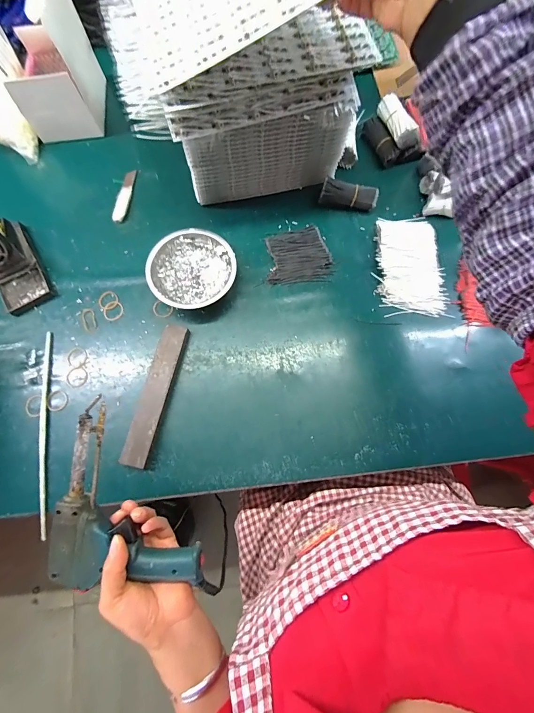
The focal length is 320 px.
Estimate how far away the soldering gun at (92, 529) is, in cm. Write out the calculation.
Edges: (98, 396), (98, 583)
Physical size ~ 19.0 cm
Apparent size = 583 - 396 = 187 px
Distance = focal length * physical size / apparent size = 320 * 19.0 / 187 = 32.5 cm
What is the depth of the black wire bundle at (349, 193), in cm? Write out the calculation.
Edges: (321, 190), (376, 203)
Physical size ~ 9.2 cm
Apparent size = sqrt((376 - 321)**2 + (203 - 190)**2) = 57 px
Distance = focal length * physical size / apparent size = 320 * 9.2 / 57 = 51.6 cm
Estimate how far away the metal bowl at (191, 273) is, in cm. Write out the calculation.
Edges: (145, 268), (237, 268)
Physical size ~ 14.0 cm
Apparent size = 237 - 145 = 92 px
Distance = focal length * physical size / apparent size = 320 * 14.0 / 92 = 48.7 cm
